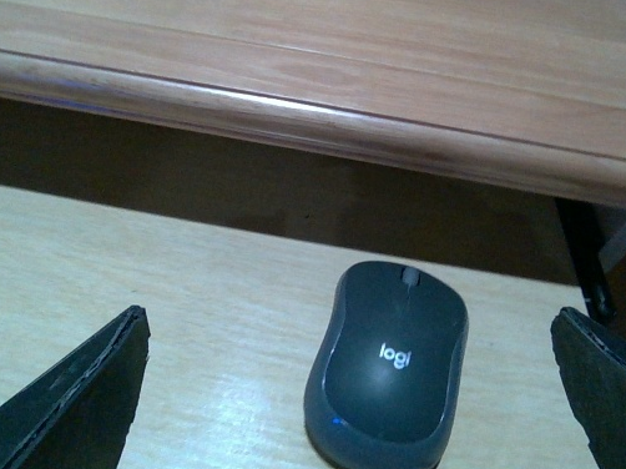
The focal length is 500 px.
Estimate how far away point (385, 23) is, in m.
0.273
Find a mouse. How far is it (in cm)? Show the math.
Pixel: (389, 367)
Edge pixels: (316, 356), (458, 391)
Size in pixels = sqrt((458 - 316)**2 + (391 - 356)**2) = 146 px
Physical size ~ 5.3 cm
Depth = focal length * physical size / size in pixels = 500 * 5.3 / 146 = 18.2 cm
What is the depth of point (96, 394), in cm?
8.0
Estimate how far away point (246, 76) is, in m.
0.223
